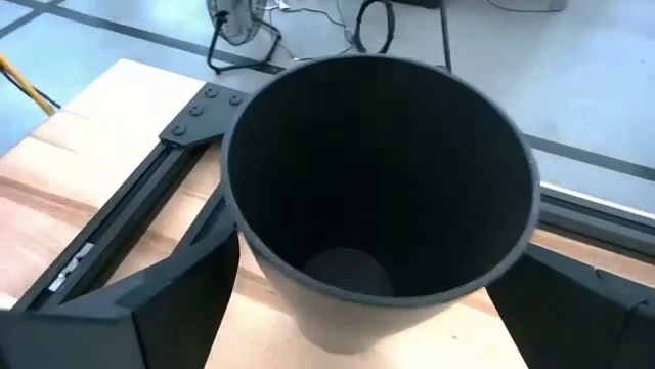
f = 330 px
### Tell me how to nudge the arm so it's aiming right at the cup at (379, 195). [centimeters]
Right: 1.1 centimetres; up: 0.2 centimetres.

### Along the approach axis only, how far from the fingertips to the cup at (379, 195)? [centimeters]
4.1 centimetres.

